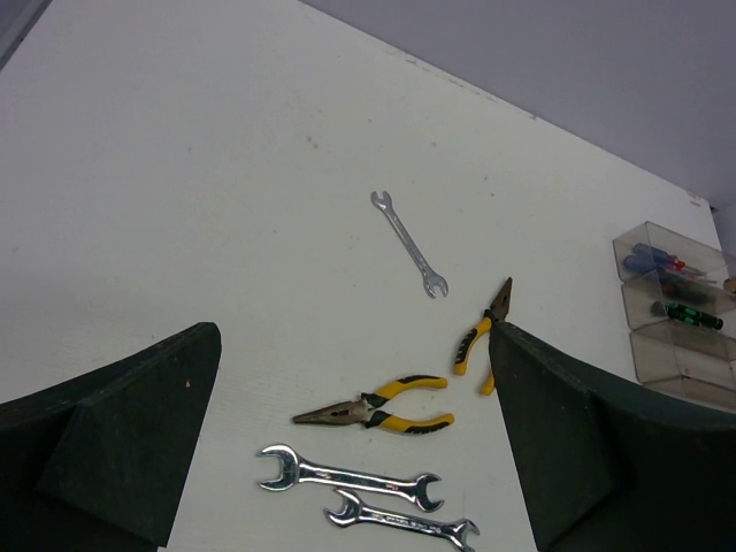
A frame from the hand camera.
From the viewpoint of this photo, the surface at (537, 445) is 11cm away.
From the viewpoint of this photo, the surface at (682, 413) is 7cm away.
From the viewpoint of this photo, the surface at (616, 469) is 7cm away.
